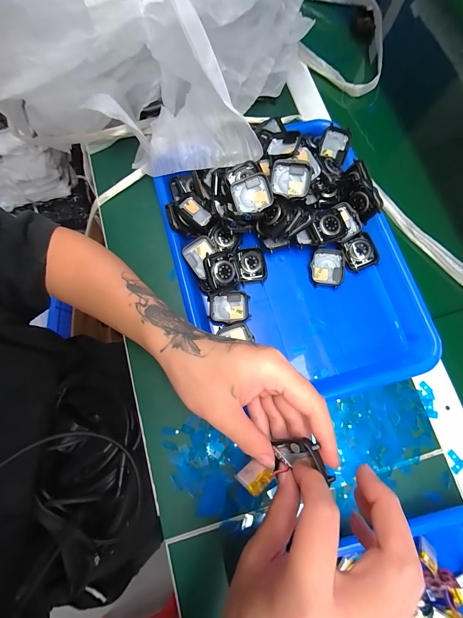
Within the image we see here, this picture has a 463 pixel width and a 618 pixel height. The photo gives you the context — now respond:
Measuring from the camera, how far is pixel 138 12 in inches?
8.25

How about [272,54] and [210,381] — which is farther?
[272,54]

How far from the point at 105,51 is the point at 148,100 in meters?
0.093

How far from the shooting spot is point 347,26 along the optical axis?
0.420m

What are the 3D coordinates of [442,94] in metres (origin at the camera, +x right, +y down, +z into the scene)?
(1.315, -1.336, 1.651)

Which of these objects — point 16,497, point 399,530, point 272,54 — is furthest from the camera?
point 272,54

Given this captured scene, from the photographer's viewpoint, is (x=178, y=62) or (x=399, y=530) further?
(x=178, y=62)

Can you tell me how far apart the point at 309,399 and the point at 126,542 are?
0.349 meters

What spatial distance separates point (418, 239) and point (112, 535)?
1.719 feet

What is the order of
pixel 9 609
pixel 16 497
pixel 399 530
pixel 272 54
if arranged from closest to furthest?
pixel 399 530, pixel 9 609, pixel 16 497, pixel 272 54

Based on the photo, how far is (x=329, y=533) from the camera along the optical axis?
14.5 cm

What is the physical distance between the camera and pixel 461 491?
0.272m

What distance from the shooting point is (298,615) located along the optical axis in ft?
0.404

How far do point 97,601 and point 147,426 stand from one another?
30.3 centimetres

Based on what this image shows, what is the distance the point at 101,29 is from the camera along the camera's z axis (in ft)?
0.729

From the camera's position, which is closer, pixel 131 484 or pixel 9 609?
pixel 9 609

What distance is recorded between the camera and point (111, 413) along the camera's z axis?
360 mm

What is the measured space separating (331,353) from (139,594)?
3.527 feet

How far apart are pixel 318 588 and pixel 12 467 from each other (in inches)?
11.63

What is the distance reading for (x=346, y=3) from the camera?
0.414 metres

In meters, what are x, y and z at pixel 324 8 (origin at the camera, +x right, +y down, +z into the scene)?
(0.147, -0.475, 0.419)

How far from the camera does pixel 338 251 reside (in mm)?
314

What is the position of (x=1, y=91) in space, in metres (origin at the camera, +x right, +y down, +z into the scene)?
(-0.240, -0.227, 0.277)
